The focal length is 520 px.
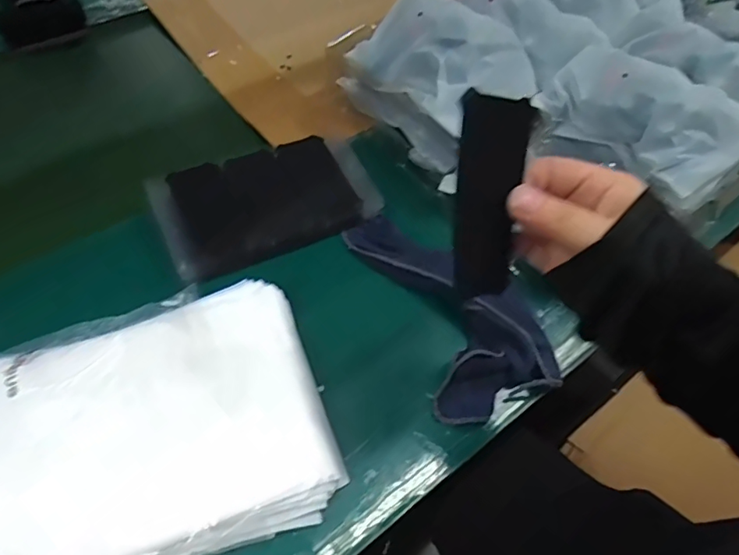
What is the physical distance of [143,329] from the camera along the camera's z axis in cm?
37.0

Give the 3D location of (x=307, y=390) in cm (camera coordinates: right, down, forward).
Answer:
(-4.5, 8.3, 38.0)

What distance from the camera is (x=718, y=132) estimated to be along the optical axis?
1.419 ft

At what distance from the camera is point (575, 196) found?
0.902ft

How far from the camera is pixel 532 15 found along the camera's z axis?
1.597ft

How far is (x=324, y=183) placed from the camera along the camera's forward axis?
0.48 m

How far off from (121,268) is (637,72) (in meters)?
0.53

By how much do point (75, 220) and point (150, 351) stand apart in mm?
259

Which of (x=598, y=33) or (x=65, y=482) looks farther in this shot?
(x=598, y=33)

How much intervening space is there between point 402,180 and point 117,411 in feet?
1.05

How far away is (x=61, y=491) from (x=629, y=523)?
1.504 ft

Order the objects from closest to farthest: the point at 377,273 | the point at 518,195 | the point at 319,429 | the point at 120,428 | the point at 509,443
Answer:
the point at 518,195 → the point at 120,428 → the point at 319,429 → the point at 377,273 → the point at 509,443

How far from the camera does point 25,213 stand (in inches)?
20.50

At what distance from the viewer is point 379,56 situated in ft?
1.57

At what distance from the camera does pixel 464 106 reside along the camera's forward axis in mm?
240

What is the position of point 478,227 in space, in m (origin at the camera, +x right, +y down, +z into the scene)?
(0.055, -0.025, 0.261)

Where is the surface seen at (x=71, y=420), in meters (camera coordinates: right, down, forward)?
(-0.189, 0.090, 0.329)

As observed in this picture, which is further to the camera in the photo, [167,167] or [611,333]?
[167,167]

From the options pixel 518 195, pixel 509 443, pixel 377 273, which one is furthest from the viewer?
pixel 509 443

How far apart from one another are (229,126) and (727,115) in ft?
1.55

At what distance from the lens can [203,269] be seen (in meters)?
0.44

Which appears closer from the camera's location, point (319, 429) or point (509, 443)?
point (319, 429)

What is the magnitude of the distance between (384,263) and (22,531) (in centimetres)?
31.0
